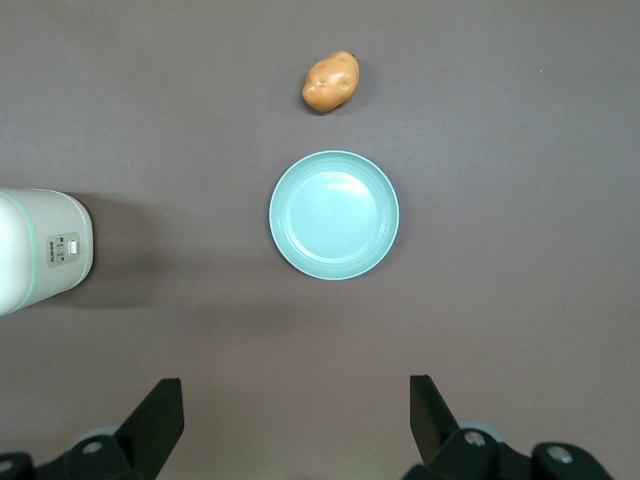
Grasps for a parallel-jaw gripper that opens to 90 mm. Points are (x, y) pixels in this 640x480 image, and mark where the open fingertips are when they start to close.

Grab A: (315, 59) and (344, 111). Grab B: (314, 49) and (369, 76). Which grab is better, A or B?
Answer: A

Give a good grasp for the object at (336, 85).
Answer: [[317, 58], [345, 110]]

